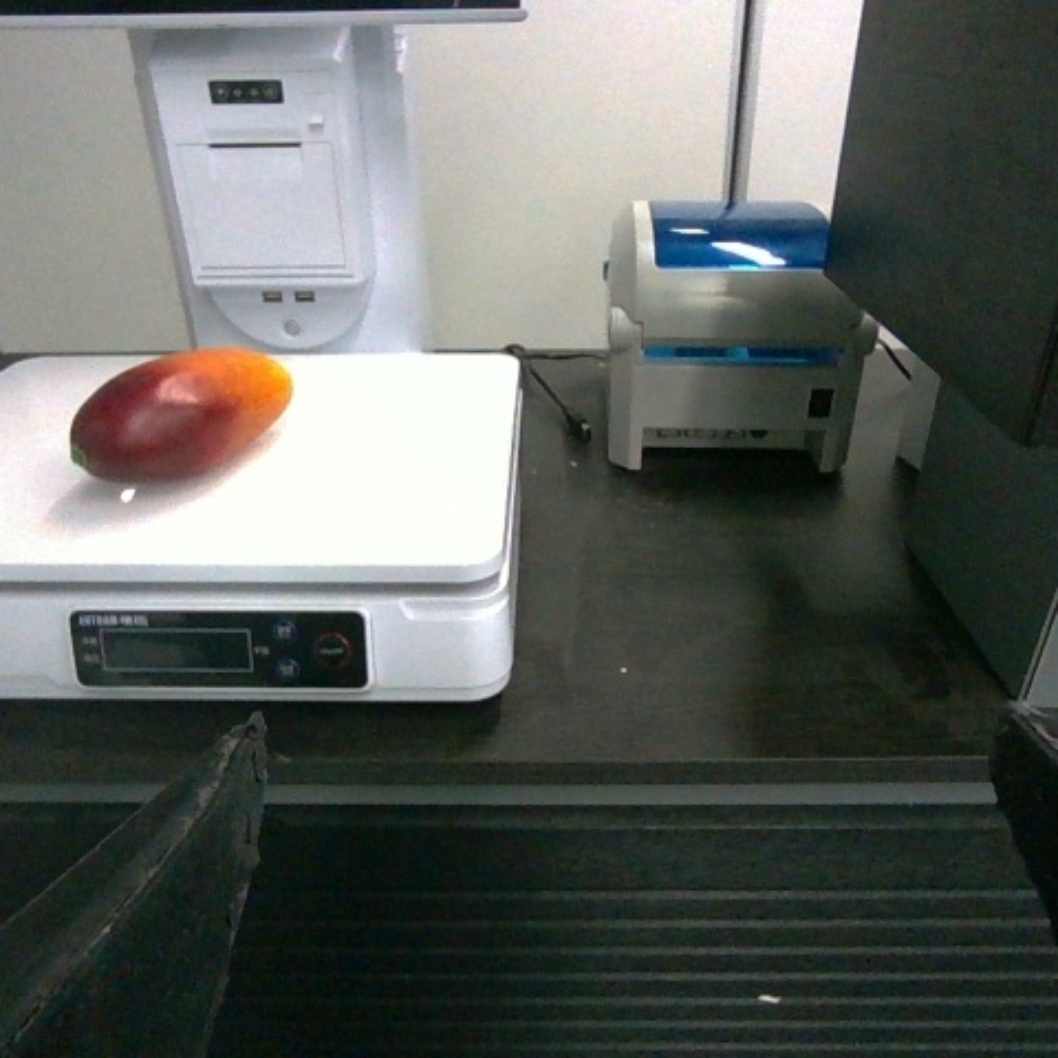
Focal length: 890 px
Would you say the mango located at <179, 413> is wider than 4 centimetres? Yes.
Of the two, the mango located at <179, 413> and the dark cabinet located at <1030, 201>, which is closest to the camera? The dark cabinet.
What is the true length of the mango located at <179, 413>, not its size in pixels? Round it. About 11 centimetres.
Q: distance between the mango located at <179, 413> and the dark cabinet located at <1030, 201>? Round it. About 36 centimetres.
